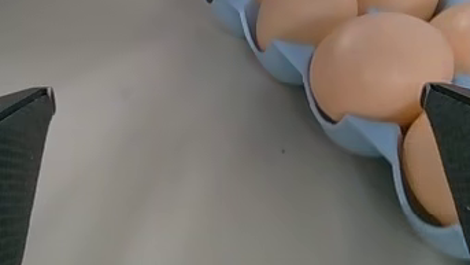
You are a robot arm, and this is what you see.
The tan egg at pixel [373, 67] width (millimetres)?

Just about 47 millimetres.

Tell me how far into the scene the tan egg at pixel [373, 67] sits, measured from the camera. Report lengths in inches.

It's about 6.9 inches away.

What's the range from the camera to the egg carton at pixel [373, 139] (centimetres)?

About 17.3 centimetres from the camera.

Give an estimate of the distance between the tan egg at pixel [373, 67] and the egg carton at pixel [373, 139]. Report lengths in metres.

0.023 metres or so.

